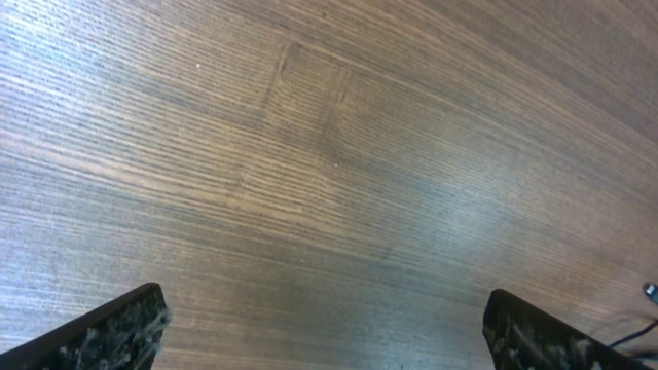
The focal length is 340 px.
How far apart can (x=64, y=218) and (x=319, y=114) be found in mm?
138

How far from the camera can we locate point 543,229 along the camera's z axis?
0.825 ft

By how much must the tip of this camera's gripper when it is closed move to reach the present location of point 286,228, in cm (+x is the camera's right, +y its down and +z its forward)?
(-2.4, -0.9, 9.9)

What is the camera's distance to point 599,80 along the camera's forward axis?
0.235 m

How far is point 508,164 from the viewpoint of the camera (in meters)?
0.228

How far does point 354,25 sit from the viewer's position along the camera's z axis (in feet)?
0.588

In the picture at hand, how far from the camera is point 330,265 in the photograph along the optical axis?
20.7 centimetres

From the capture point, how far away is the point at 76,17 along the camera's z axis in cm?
14.5

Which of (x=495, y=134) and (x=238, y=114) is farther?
(x=495, y=134)

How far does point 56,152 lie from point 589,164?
0.339m

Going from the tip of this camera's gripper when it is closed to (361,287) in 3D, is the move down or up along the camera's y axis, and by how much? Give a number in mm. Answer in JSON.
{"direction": "down", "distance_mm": 32}

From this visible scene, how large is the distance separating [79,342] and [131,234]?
0.397 feet

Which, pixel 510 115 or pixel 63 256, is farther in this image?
pixel 510 115

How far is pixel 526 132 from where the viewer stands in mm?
227

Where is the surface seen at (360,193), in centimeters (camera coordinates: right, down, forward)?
(1.9, 0.5, 20.2)

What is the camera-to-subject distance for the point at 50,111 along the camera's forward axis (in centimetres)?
15.0

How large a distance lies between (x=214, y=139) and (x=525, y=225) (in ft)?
0.735

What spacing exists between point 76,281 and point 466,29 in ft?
0.840

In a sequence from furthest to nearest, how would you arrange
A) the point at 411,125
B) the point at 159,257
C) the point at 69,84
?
the point at 411,125 > the point at 159,257 > the point at 69,84

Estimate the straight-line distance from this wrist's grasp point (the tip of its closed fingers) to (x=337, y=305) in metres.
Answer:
0.127

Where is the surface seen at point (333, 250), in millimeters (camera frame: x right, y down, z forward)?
(2, 40, 205)

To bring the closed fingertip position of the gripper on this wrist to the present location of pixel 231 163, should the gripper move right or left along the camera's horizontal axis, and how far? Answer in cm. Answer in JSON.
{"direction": "left", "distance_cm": 5.1}

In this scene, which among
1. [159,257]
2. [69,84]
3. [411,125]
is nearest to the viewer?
[69,84]

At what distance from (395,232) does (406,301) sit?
0.174 ft

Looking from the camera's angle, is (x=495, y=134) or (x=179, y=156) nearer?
(x=179, y=156)

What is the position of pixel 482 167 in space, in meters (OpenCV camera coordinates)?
(0.103, -0.013, 0.223)

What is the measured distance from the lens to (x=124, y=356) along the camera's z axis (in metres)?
0.079
